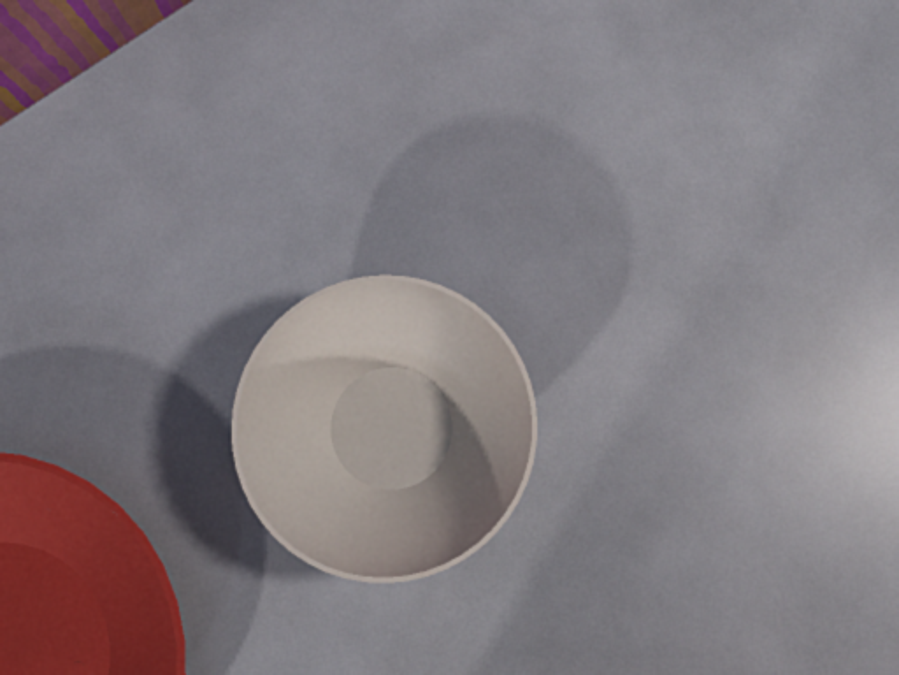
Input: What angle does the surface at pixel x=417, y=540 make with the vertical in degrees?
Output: 37
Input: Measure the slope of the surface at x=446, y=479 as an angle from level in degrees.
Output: 45
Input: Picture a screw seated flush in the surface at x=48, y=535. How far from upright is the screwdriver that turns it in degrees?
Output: 29
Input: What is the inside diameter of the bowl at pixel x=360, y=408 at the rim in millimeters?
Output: 96
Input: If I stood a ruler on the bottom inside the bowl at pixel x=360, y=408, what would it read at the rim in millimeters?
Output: 34
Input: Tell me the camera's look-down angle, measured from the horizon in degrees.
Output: 82
